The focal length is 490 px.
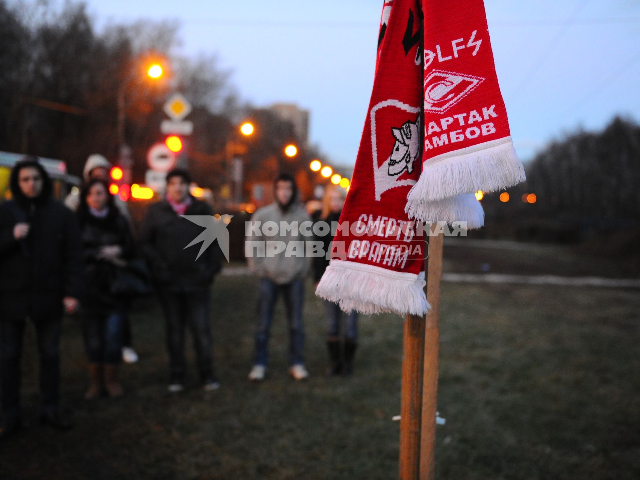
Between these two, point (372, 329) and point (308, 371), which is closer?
point (308, 371)

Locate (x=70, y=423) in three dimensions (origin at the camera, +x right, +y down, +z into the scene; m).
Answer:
(-1.98, 1.45, 3.91)

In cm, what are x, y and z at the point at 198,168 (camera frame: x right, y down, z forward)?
(-958, -559, 3868)

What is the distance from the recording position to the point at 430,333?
6.95ft

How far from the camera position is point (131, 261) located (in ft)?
15.5

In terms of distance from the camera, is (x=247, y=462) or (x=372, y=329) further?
(x=372, y=329)

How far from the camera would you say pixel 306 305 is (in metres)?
9.22

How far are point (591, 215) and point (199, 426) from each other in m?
47.8

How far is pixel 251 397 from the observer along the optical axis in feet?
15.3

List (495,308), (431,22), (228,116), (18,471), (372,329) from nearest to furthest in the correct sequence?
(431,22) < (18,471) < (372,329) < (495,308) < (228,116)

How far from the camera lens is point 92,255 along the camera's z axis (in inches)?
177

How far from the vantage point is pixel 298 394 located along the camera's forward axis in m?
4.73

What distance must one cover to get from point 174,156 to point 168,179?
418 cm

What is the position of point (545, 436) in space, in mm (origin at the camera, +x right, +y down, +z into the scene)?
(1785, 1553, 3869)

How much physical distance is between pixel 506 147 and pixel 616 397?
4.18 meters

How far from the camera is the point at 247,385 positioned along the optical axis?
195 inches

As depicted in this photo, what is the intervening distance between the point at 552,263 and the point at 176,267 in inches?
710

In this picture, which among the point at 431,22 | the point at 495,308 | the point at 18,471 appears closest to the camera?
the point at 431,22

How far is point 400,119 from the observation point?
1877 mm

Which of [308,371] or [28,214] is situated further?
[308,371]

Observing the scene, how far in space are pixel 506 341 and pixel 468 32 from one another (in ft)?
19.3

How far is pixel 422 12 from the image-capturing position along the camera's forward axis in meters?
1.84

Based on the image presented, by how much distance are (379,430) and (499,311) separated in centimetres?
574
